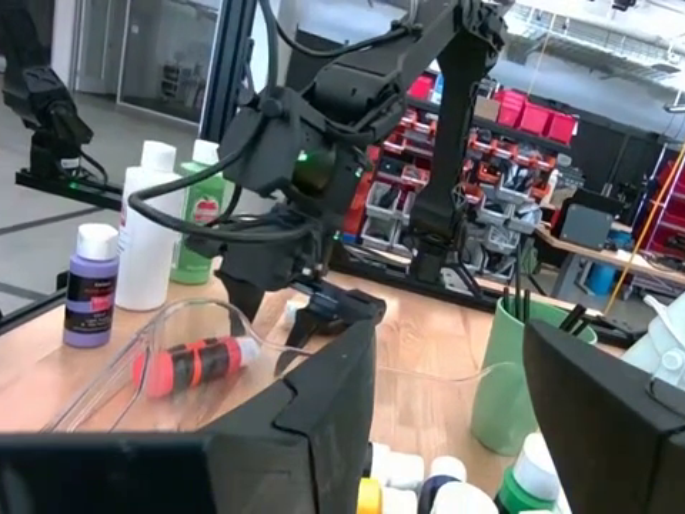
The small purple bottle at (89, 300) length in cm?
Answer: 10
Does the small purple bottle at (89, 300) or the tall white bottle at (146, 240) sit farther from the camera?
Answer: tall white bottle
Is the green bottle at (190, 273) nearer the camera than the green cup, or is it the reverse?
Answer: green cup
